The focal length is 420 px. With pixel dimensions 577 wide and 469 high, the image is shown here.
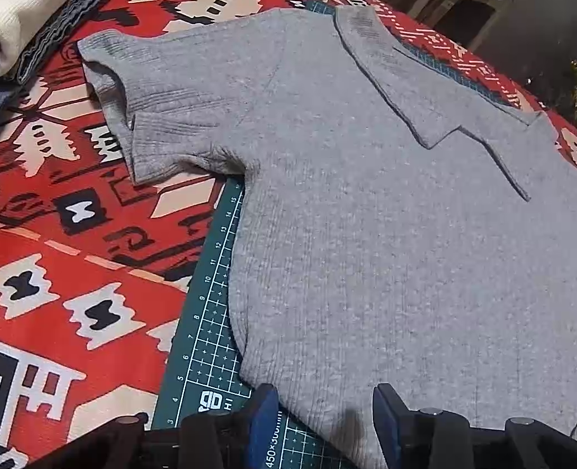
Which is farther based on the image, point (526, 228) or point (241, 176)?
point (526, 228)

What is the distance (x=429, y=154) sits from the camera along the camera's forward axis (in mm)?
314

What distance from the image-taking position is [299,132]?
10.64 inches

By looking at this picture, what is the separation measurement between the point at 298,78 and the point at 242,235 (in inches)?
5.85

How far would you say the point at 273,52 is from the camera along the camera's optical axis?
305mm

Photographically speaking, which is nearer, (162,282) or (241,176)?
(162,282)

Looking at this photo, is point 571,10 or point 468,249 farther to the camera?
point 571,10

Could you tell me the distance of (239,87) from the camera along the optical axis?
0.271 metres

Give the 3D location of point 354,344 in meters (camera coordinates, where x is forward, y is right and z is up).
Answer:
(0.207, 0.034, -0.056)

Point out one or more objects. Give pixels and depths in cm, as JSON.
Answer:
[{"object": "green cutting mat", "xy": [206, 356], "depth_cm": 18.1}, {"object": "grey ribbed polo shirt", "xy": [385, 220], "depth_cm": 25.9}, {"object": "red patterned tablecloth", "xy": [23, 265], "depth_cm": 17.2}]

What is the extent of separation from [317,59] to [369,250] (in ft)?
0.578

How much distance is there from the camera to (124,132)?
22.5 centimetres

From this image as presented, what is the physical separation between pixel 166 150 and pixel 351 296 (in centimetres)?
13.0

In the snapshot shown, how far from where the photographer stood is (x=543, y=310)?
0.276 metres

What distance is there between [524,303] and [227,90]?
26.0 cm

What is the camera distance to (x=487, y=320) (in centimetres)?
24.9

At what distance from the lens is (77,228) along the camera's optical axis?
19.1cm

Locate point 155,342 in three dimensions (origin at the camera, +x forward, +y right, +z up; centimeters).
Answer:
(17.8, -6.1, -4.7)
